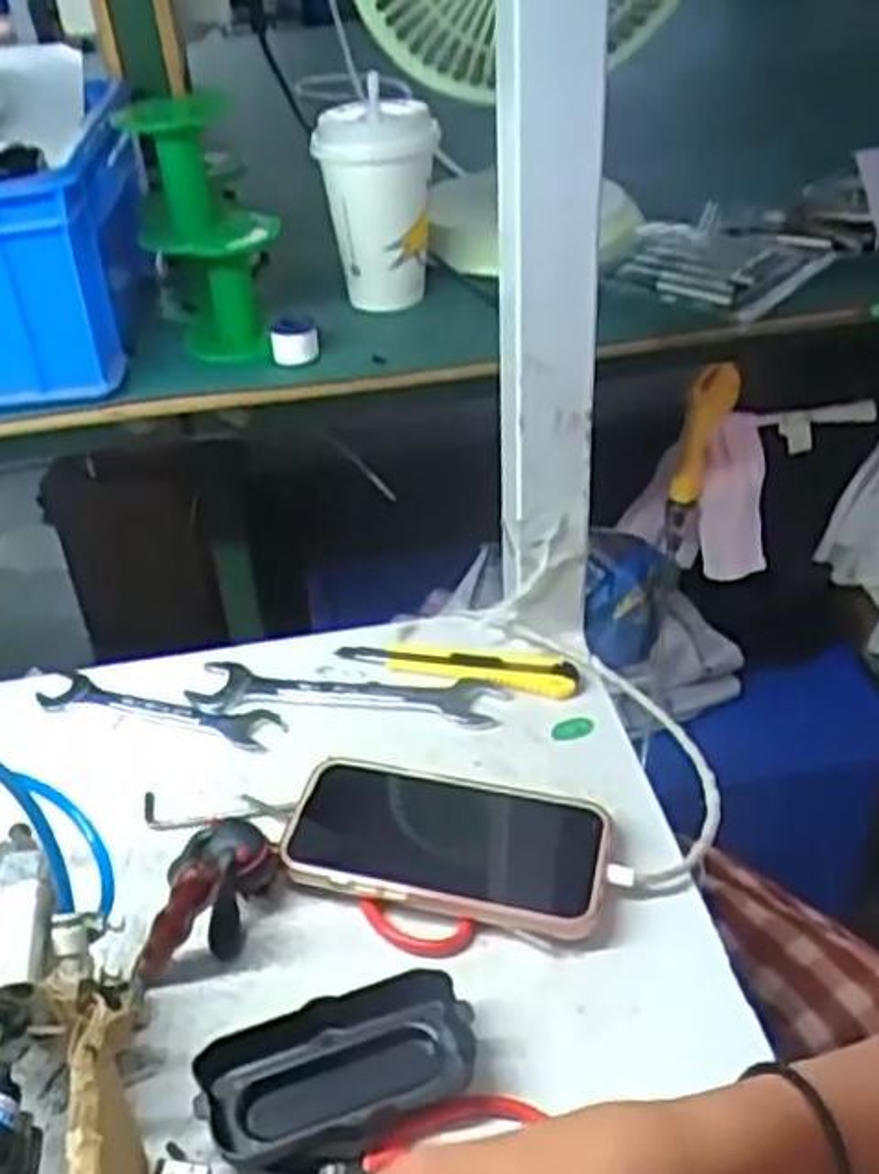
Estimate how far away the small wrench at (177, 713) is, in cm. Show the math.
Opposite edges: (67, 686), (283, 729)
Physical size across the line of sight ≈ 12.9 cm
Apparent size = √((283 − 67)² + (729 − 686)²) = 220 px
Focal length ≈ 1110 px
Depth = focal length × physical size / apparent size = 1110 × 12.9 / 220 = 65.1 cm
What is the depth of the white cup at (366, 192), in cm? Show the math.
Opposite edges: (378, 74), (354, 308)
Physical size across the line of sight ≈ 15.3 cm
Apparent size = √((378 − 354)² + (308 − 74)²) = 235 px
Depth = focal length × physical size / apparent size = 1110 × 15.3 / 235 = 72.3 cm
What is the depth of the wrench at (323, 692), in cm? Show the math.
Opposite edges: (185, 696), (487, 714)
Physical size across the line of sight ≈ 17.4 cm
Apparent size = √((487 − 185)² + (714 − 696)²) = 303 px
Depth = focal length × physical size / apparent size = 1110 × 17.4 / 303 = 63.7 cm
